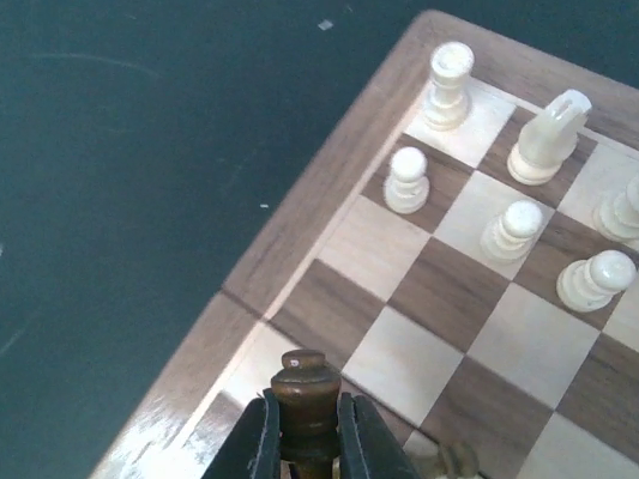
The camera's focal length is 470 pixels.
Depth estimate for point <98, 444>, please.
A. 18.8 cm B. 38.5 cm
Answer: A.
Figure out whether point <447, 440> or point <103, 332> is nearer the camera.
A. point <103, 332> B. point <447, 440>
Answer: B.
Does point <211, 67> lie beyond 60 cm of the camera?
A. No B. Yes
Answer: A.
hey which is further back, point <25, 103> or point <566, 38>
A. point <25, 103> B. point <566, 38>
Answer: A.
